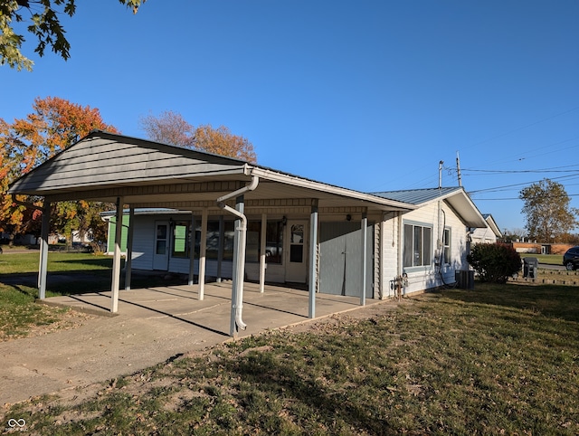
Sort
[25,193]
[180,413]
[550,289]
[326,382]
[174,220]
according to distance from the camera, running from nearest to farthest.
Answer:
[180,413], [326,382], [25,193], [550,289], [174,220]

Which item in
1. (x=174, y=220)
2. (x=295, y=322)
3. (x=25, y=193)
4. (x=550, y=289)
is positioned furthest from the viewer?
(x=174, y=220)

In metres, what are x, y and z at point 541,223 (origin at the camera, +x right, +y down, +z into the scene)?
(34.33, 0.80, 54.88)

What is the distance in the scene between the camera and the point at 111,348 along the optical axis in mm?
5594

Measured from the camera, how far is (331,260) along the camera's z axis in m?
11.2

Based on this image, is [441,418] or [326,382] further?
[326,382]

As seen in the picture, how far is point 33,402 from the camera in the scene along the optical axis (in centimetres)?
372

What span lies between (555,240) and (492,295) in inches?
2076

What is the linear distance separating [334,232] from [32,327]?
7217 mm

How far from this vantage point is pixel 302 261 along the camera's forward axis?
43.2 ft

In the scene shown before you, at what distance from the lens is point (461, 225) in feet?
53.4

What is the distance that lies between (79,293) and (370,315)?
24.1 ft

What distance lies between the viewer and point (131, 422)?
3301 millimetres

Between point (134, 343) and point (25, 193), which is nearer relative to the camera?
point (134, 343)

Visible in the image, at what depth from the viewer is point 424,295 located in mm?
12133

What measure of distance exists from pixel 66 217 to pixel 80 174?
75.3 ft

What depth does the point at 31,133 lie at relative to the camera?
988 inches

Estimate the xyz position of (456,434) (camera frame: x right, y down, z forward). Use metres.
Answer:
(1.35, 1.75, 3.26)

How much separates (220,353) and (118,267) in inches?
144

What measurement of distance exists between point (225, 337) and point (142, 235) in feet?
43.0

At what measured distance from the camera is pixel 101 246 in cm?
3447

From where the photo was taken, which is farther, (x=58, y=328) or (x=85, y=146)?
(x=85, y=146)

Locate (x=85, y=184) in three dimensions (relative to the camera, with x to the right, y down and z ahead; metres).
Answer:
(-3.96, -0.66, 7.82)
